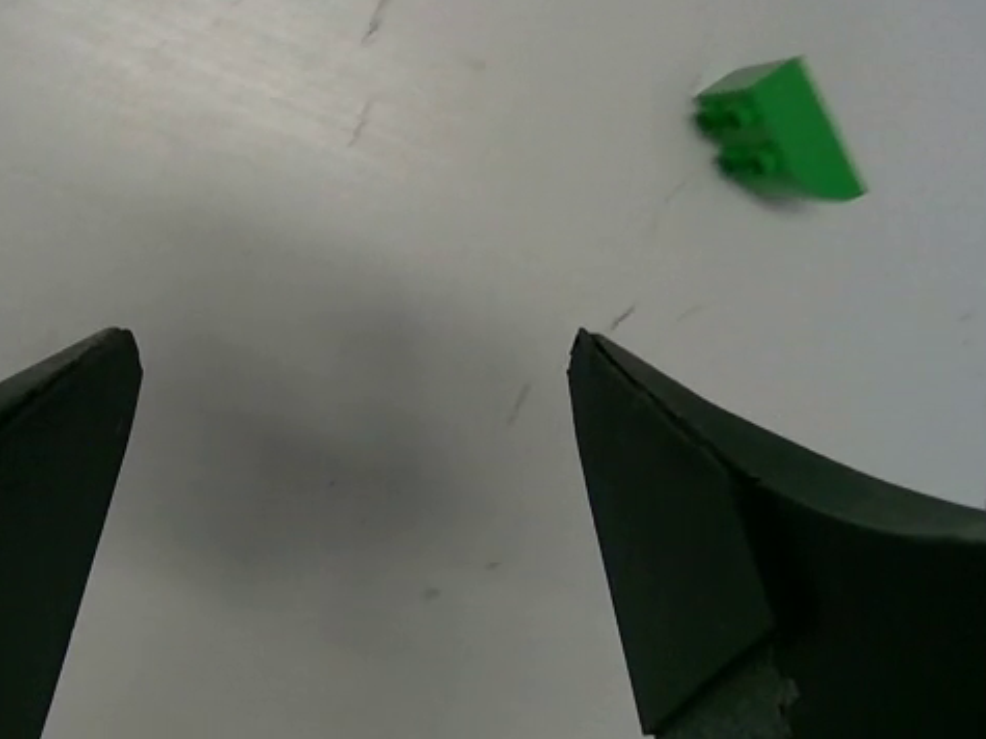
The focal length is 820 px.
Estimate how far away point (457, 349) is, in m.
0.261
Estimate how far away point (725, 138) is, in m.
0.264
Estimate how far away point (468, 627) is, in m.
0.273
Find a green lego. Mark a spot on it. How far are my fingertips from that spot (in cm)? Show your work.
Where the fingertips would meet: pixel (352, 350), depth ≈ 14.9 cm
Green lego: pixel (779, 131), depth ≈ 24.1 cm
Ahead = object depth − fingertip depth = 24.1 − 14.9 = 9.2 cm
Right of the fingertips ≈ 12.3 cm
Down from the fingertips ≈ -5.5 cm
Straight-line distance = √(ahead² + right² + down²) = √(9.2² + 12.3² + (-5.5)²) = 16.3 cm
